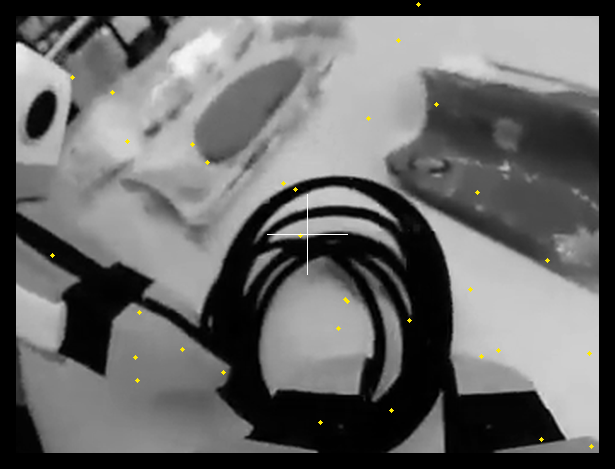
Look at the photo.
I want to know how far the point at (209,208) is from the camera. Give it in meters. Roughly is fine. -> Around 0.21 m.
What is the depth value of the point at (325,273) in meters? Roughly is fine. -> Around 0.17 m.
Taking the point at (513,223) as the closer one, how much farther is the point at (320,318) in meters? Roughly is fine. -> Around 0.03 m.
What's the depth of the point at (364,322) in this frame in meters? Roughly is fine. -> Around 0.14 m.
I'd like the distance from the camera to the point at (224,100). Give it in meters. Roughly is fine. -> Around 0.28 m.
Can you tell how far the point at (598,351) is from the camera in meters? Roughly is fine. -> Around 0.09 m.
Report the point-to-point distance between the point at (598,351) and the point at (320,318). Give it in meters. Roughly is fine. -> Around 0.11 m.
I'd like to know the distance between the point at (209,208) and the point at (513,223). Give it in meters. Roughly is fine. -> Around 0.16 m.
